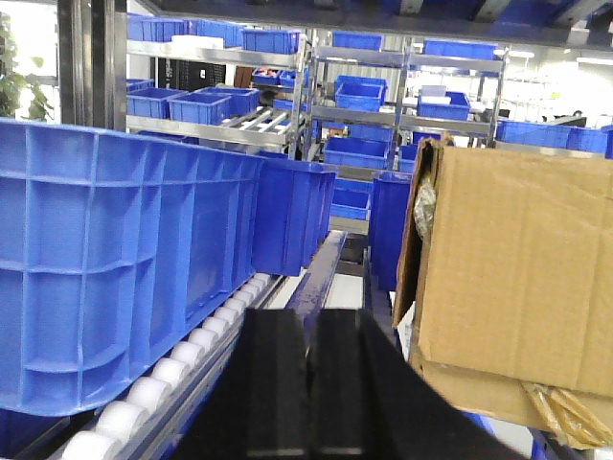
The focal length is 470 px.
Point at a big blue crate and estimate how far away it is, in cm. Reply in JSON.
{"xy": [115, 278], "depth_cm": 29.9}
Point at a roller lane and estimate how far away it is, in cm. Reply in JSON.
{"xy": [181, 368], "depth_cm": 38.0}
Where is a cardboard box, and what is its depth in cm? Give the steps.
Location: (517, 278)
Opposite edges: (498, 418), (527, 153)
Span in pixels = sqrt((527 - 498)^2 + (418 - 153)^2) = 267 px
True span: about 19.3 cm
Depth = focal length * true span / span in pixels = 470 * 19.3 / 267 = 34.0 cm
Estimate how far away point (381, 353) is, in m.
0.09
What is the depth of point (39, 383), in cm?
27.7
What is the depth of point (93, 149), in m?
0.26
